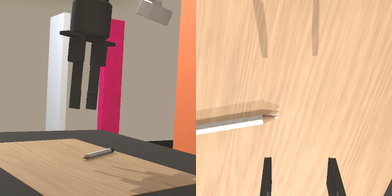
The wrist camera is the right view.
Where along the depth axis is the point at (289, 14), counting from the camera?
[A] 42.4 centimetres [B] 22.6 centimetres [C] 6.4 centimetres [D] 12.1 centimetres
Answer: [B]
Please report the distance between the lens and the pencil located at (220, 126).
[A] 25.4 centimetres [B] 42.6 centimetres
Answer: [A]
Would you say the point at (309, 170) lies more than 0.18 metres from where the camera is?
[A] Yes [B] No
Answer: [A]
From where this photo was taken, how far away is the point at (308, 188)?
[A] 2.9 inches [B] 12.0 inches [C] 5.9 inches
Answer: [B]
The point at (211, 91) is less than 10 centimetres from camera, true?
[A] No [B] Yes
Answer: [A]
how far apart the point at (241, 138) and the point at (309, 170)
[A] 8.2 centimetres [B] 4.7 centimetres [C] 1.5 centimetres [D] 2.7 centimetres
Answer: [A]
